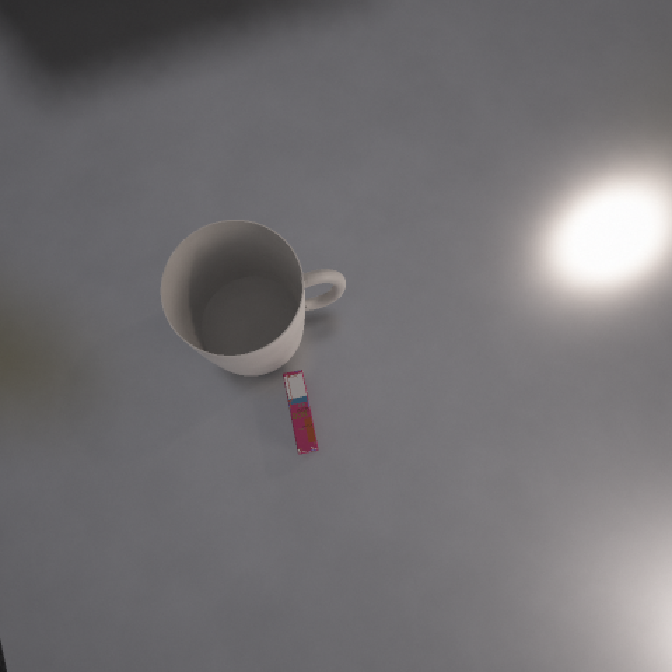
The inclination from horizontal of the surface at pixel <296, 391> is 0 deg.
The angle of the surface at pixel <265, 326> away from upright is 90 deg.
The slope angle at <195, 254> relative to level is 89 deg.
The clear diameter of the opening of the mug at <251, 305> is 9.6 centimeters.
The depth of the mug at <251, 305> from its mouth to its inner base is 10.4 centimeters.
